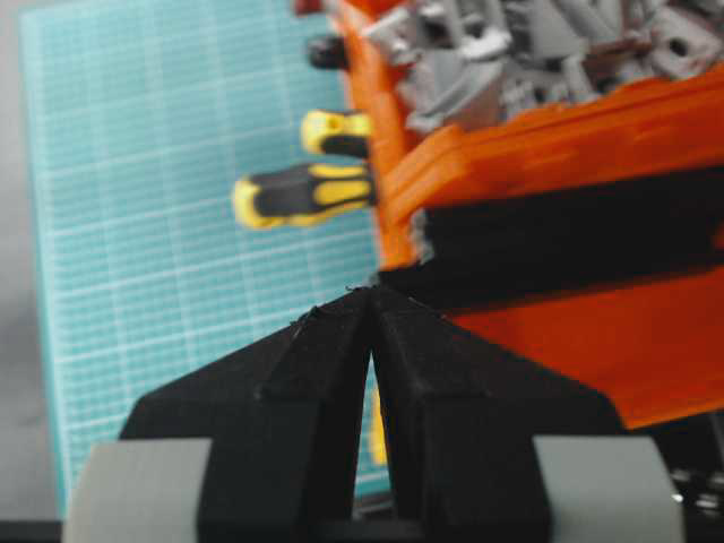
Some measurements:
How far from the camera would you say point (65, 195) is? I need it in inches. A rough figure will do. It's 22 inches away.
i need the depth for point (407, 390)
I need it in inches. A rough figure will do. Roughly 4 inches.
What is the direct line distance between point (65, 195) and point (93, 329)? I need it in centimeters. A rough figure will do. Approximately 11 centimeters.
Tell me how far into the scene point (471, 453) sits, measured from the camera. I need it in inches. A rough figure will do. I'd say 3 inches.
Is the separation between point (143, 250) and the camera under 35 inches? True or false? true
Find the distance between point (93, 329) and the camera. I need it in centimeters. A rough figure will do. It's roughly 54 centimeters from the lens.
